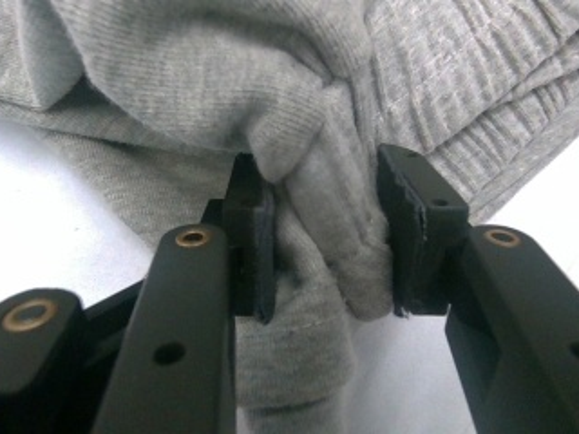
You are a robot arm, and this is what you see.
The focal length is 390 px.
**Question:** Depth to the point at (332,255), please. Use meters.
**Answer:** approx. 0.084 meters

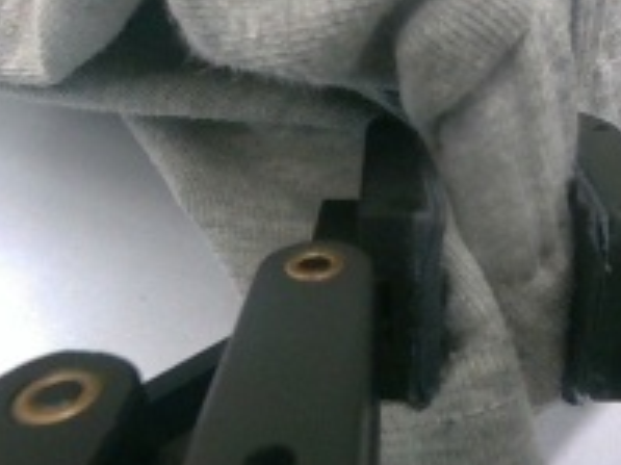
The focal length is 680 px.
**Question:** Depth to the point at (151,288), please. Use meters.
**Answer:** approx. 0.151 meters

